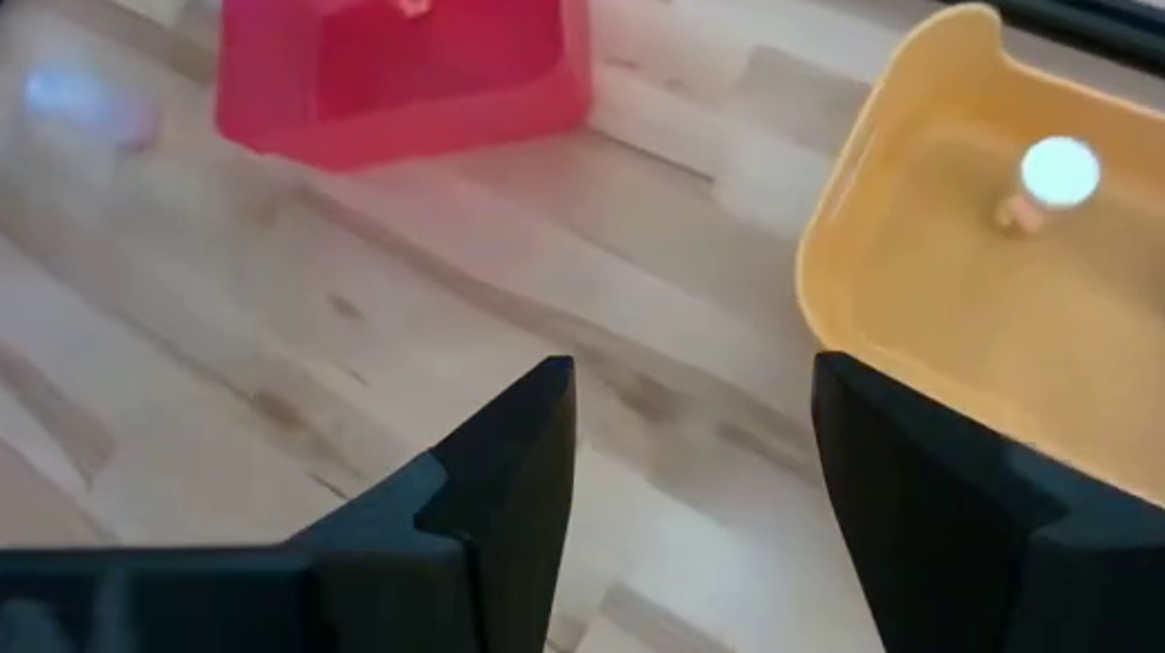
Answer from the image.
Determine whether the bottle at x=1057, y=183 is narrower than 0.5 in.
no
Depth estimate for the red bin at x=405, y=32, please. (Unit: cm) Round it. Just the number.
42
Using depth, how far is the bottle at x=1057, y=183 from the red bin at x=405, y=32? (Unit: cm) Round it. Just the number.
35
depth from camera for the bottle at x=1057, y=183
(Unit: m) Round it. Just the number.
0.26
